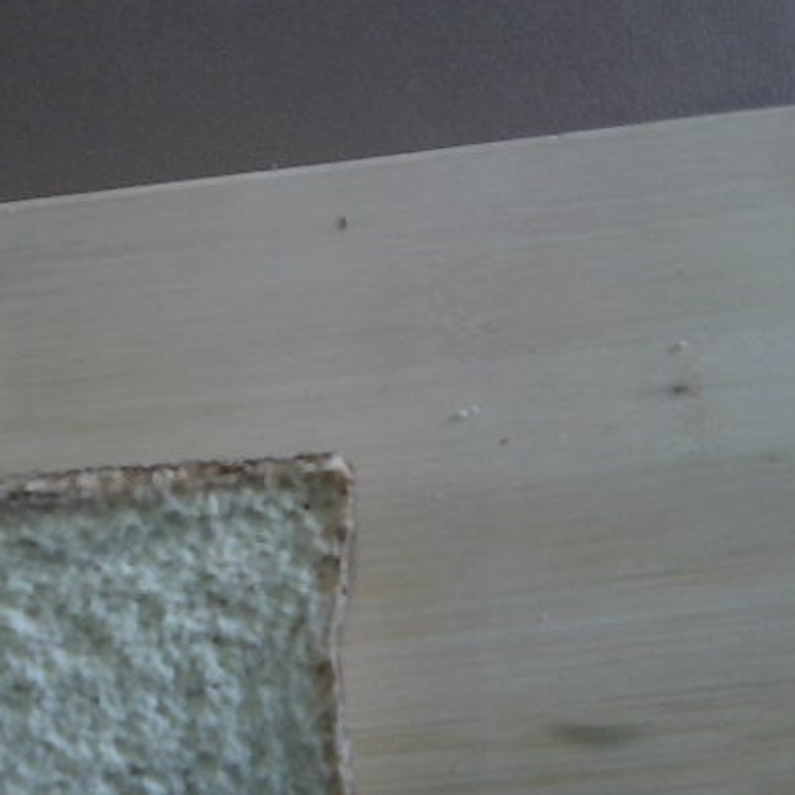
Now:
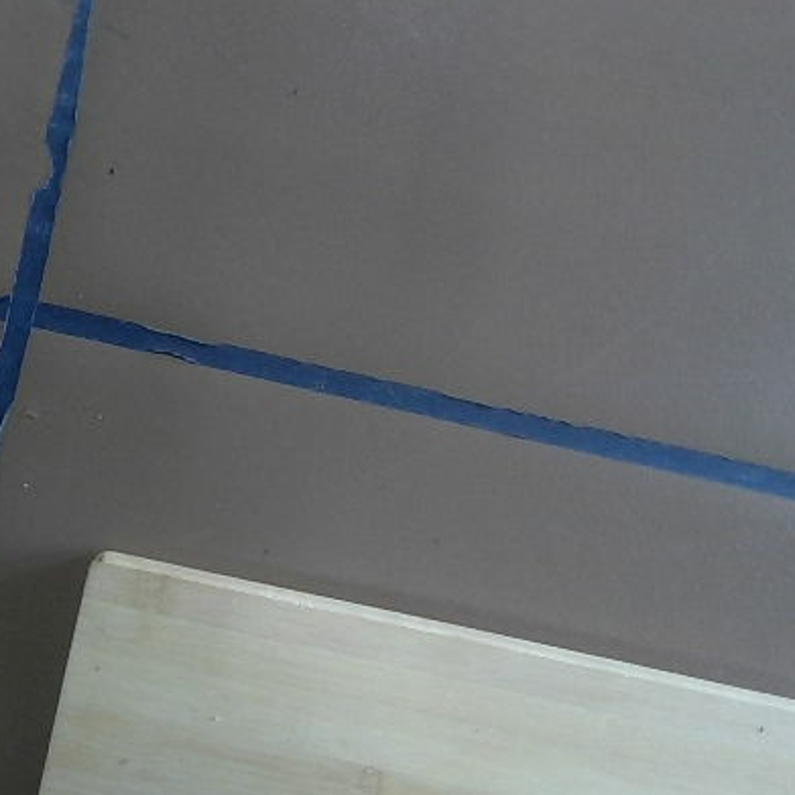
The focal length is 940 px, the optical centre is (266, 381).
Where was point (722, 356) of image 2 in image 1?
out of view
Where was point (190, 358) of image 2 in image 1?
out of view
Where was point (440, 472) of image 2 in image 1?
out of view
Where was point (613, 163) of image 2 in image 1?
out of view
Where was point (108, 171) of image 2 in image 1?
out of view
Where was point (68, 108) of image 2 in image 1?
out of view
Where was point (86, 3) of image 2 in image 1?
out of view
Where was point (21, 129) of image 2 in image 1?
out of view
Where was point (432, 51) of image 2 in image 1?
out of view
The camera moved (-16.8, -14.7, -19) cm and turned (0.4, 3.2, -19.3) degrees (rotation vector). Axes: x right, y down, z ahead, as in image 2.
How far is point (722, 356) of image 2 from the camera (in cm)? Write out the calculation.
Same point in image 1: out of view, so can't triangulate
Estimated depth ≈ 35.8 cm
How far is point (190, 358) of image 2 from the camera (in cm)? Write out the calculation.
Same point in image 1: out of view, so can't triangulate
Estimated depth ≈ 35.2 cm
